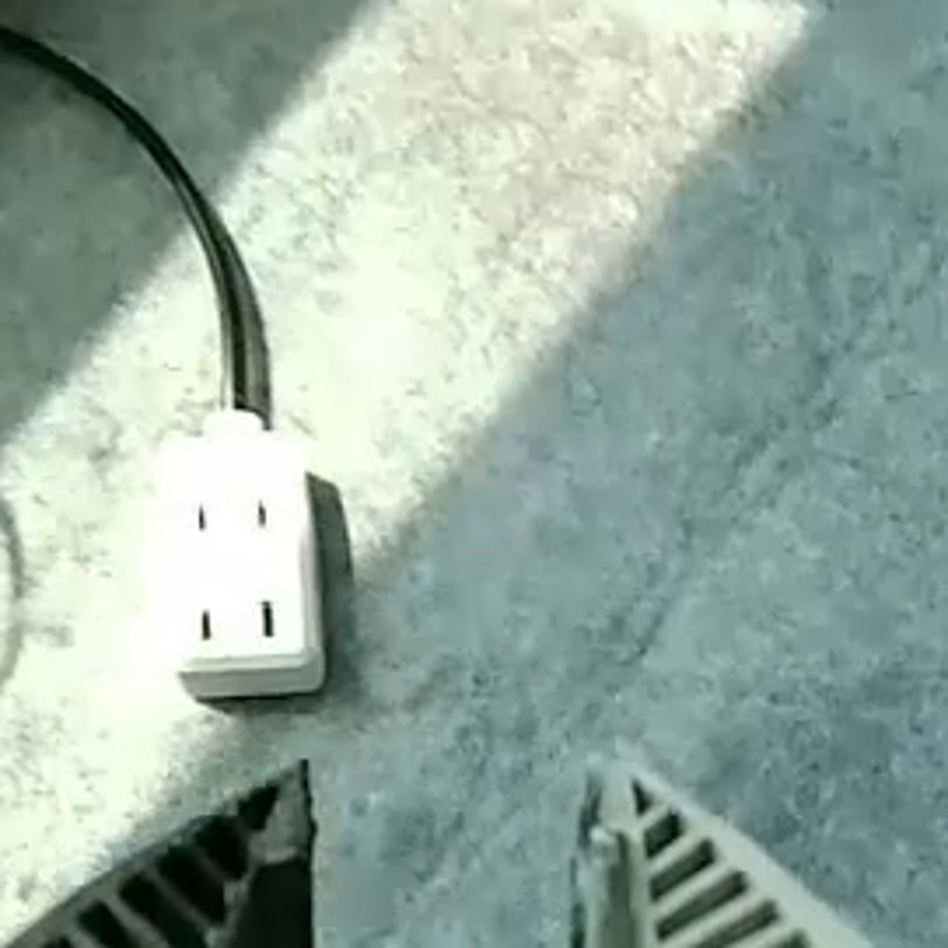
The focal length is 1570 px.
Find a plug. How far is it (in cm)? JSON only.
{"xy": [239, 557], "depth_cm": 30.5}
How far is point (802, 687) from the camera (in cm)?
30.2
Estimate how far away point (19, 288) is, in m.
0.35
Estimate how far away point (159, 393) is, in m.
0.34
